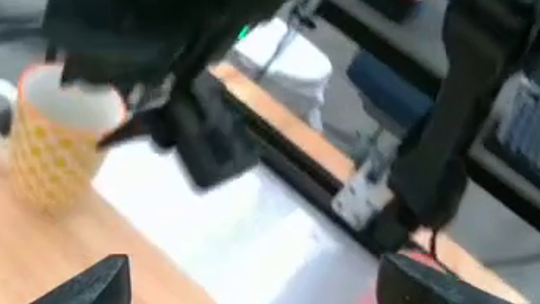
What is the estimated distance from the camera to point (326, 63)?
1.901m

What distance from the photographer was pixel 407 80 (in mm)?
1073

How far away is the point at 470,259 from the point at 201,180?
2.053 feet

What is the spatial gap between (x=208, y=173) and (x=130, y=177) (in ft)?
1.069

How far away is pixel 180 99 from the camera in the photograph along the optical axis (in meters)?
0.292

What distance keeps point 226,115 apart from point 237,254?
1.017 feet

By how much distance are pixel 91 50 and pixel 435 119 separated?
0.389m

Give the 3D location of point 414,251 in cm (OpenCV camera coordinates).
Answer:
(20.1, 14.1, 73.2)

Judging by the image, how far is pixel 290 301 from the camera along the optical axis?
1.885 ft

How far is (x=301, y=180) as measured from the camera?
753 mm

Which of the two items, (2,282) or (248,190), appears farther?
(248,190)

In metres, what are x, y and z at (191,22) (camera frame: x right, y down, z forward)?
(-0.039, -0.062, 0.248)

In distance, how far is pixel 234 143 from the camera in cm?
30.5

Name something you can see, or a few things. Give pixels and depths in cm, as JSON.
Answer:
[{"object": "dotted mug", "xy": [55, 140], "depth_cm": 38.7}]

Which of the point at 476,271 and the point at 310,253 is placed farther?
the point at 476,271

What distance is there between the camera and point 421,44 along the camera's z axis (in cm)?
109.8

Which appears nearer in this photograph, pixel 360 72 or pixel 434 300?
pixel 434 300

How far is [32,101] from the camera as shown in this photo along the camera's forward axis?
39.6cm
